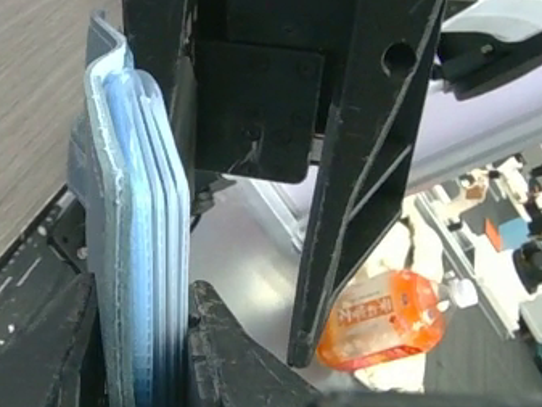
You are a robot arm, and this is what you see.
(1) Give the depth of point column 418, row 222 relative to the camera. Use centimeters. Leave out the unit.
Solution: 109.3
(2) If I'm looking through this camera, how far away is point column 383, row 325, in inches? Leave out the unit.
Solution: 34.1
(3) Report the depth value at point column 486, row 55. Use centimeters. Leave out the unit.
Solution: 55.2
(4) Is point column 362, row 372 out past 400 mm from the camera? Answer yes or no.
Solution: yes
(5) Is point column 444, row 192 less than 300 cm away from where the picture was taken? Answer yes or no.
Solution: yes
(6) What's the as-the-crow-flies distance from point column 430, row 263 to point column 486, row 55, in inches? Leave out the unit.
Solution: 22.5
